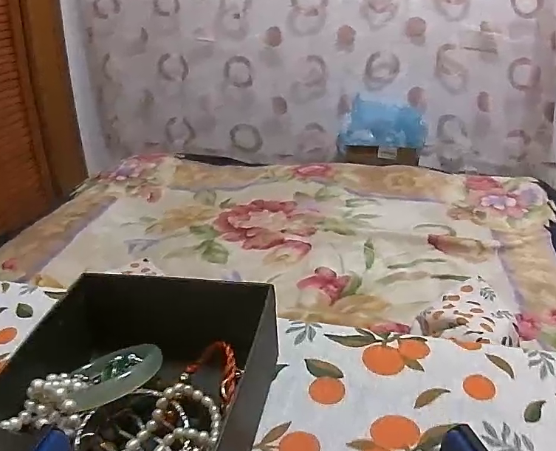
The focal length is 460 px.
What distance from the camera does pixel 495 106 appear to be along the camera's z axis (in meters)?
1.807

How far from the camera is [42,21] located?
1777 millimetres

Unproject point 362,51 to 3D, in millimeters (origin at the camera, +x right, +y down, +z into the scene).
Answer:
(375, -780, 1897)

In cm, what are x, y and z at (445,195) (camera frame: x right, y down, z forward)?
(47.1, -9.7, 123.0)

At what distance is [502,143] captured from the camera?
1.852 metres

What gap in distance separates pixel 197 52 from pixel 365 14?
773mm

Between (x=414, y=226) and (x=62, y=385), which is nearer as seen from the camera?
(x=62, y=385)

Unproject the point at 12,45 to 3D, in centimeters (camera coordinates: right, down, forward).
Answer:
(-74.1, -55.6, 108.5)

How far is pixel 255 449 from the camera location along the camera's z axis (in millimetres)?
217

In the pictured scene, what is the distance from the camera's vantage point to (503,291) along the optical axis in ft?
2.678

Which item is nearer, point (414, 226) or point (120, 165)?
point (414, 226)

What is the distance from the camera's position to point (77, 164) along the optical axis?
2.170 metres

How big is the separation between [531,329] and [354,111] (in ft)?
4.819

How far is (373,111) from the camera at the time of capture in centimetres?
196.2

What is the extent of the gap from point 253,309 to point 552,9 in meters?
2.046

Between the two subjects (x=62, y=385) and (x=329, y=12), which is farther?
(x=329, y=12)

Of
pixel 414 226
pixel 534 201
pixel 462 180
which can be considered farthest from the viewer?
pixel 462 180

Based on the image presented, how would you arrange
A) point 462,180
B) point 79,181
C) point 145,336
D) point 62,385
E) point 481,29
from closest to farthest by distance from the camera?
point 62,385 → point 145,336 → point 462,180 → point 481,29 → point 79,181

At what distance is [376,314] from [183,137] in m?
1.694

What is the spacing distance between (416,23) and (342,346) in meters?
1.875

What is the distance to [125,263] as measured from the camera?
3.140ft

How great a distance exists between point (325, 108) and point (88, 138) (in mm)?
1229

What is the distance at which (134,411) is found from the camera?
21.9 centimetres
